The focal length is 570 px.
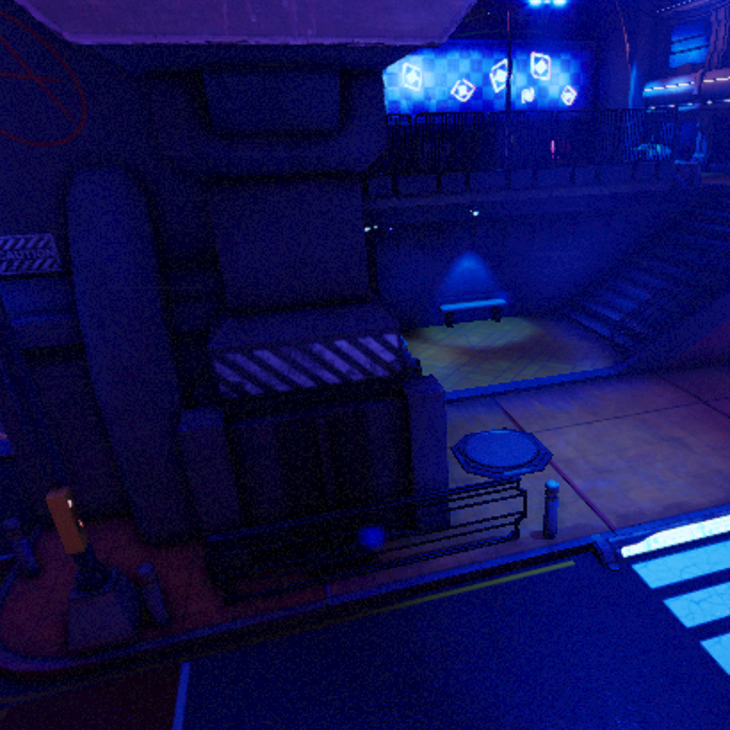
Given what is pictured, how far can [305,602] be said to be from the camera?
8.71 metres

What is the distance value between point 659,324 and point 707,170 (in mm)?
18625

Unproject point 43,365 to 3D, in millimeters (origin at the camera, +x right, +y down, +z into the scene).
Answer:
(-5276, 69, 10508)

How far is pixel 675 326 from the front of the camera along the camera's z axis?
15401 millimetres

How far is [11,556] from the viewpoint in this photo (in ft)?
36.3

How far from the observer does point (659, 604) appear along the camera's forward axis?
7.89 metres

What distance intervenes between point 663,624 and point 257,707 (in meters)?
5.74

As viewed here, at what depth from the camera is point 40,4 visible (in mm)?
5019

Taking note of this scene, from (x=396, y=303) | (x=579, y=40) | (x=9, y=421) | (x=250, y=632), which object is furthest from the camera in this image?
(x=579, y=40)

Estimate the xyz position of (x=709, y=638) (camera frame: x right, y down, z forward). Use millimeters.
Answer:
(4875, 3870, 7205)

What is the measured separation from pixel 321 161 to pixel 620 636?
796cm

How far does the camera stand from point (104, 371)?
9.44 meters

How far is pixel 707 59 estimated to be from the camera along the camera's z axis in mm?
27381

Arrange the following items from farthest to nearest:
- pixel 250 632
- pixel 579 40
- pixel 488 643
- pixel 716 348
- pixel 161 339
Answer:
pixel 579 40, pixel 716 348, pixel 161 339, pixel 250 632, pixel 488 643

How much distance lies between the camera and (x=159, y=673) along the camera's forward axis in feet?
26.5

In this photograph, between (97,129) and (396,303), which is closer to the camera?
(97,129)

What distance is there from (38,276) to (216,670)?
6.99 meters

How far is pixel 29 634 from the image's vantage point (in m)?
8.86

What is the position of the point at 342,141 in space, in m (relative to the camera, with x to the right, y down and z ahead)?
(-0.23, -3.05, 8.21)

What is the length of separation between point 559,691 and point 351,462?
4483mm

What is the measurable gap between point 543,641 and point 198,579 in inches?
218

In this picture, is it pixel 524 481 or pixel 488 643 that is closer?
pixel 488 643

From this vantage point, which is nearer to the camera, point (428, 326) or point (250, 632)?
point (250, 632)
